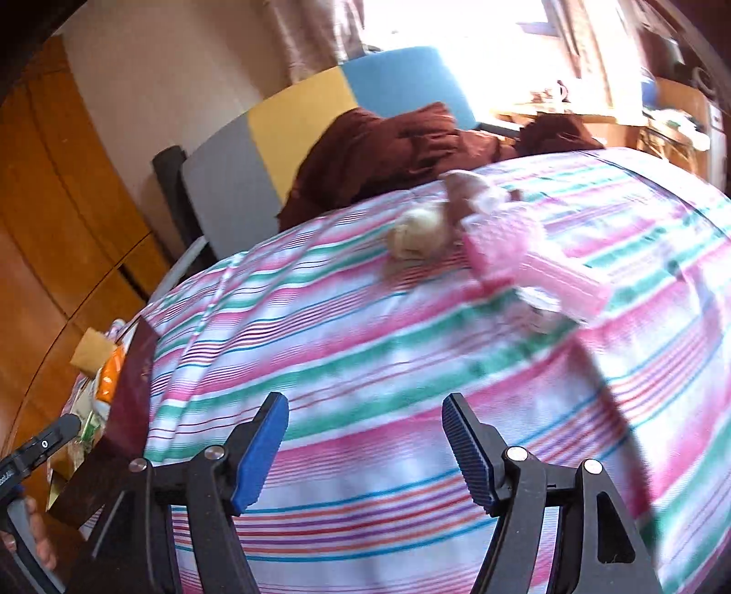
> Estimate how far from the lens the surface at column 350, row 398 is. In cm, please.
16.7 centimetres.
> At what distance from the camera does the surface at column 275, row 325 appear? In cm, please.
26.0 centimetres.
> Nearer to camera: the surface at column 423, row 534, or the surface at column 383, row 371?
The surface at column 423, row 534.
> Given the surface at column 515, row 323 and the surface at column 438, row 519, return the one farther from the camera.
The surface at column 515, row 323.
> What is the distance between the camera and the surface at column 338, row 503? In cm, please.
11.5 centimetres.
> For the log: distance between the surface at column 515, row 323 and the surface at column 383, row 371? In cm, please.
9.3 centimetres.
